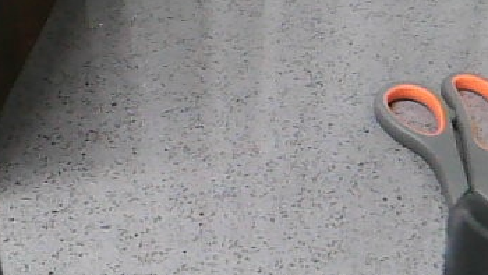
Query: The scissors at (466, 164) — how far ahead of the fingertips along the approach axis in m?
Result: 0.216m
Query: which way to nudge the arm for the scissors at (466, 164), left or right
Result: right
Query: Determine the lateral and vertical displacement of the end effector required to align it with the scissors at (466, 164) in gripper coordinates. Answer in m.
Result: right 0.126m, down 0.107m
